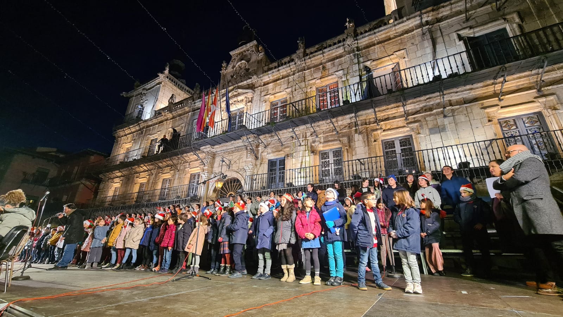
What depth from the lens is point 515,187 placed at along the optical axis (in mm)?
3148

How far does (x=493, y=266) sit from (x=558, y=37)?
31.5 ft

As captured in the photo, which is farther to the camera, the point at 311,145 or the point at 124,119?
the point at 124,119

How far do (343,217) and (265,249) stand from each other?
76.4 inches

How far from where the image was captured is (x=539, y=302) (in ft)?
8.39

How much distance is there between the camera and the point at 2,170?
24688 mm

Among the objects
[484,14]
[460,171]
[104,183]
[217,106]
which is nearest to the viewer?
[460,171]

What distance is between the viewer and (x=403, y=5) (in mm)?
12734

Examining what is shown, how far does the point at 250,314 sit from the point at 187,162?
14.9 metres

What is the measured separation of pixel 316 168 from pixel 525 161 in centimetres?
812

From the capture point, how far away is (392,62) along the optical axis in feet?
37.1

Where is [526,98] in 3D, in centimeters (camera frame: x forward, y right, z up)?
(830, 928, 226)

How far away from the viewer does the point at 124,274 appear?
5.38 metres

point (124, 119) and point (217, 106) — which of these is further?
point (124, 119)

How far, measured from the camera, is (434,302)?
2672mm

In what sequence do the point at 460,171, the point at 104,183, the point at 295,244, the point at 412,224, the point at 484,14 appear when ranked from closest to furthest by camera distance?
the point at 412,224 < the point at 295,244 < the point at 460,171 < the point at 484,14 < the point at 104,183

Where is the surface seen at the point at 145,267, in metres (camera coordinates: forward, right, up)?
(6.72, -4.16, -3.34)

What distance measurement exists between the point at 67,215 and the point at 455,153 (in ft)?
44.6

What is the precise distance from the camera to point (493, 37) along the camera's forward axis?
959 centimetres

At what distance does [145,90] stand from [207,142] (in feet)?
48.6

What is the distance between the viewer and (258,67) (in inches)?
624

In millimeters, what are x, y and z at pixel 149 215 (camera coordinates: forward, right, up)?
(8195, -4928, -2125)

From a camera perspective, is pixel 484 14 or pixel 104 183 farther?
pixel 104 183
